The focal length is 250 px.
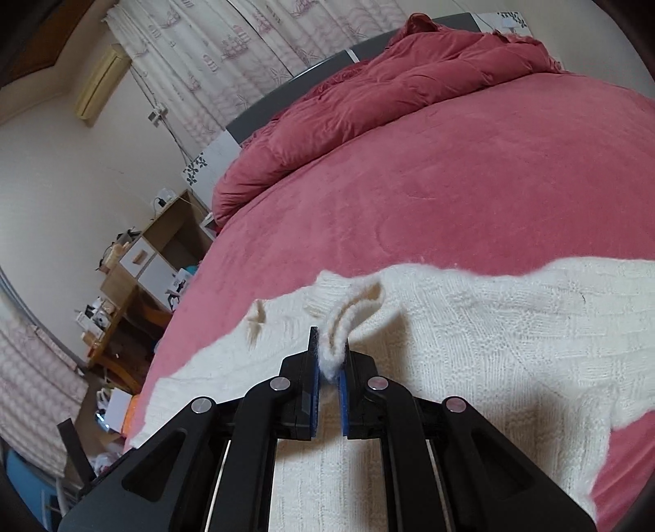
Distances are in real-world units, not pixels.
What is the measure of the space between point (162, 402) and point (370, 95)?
100.1 cm

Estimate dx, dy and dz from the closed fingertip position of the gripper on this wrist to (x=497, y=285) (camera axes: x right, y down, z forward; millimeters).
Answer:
(112, -29, 11)

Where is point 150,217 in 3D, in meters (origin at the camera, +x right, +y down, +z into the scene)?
(-1.627, -0.517, 1.856)

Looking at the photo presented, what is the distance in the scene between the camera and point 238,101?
132.5cm

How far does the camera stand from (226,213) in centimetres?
98.9

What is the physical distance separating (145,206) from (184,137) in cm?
79.2

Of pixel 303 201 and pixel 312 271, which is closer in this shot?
pixel 312 271

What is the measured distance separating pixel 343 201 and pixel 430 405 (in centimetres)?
41.2

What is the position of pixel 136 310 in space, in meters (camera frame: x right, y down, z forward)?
(-1.167, 0.229, 1.207)

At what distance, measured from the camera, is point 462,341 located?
139mm

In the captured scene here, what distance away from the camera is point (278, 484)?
138 millimetres

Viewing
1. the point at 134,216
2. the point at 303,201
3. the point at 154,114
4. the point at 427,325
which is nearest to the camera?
the point at 427,325

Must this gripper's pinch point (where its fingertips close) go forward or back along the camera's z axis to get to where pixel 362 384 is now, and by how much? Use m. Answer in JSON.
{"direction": "back", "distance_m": 0.049}

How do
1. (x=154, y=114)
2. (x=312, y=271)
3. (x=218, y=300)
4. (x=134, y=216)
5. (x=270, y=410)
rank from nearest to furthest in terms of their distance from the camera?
(x=270, y=410) < (x=312, y=271) < (x=218, y=300) < (x=154, y=114) < (x=134, y=216)

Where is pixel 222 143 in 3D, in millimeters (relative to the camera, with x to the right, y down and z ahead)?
(-729, -904, 1470)

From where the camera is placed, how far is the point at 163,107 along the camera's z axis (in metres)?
1.32

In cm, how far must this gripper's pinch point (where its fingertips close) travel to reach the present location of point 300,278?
22.1

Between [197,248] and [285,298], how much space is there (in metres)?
2.18

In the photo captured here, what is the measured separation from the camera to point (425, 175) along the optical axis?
1.166ft

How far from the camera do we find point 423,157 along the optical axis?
1.320 ft

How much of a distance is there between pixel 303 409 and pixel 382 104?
879 mm

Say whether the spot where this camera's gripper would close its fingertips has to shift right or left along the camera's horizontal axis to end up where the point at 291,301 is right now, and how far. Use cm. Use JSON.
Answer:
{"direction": "left", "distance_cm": 4.2}

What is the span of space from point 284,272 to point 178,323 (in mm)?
339

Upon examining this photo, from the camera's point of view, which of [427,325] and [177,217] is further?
[177,217]

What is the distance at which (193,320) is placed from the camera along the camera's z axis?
46.5 cm

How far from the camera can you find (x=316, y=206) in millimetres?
494

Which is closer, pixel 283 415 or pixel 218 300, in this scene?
pixel 283 415
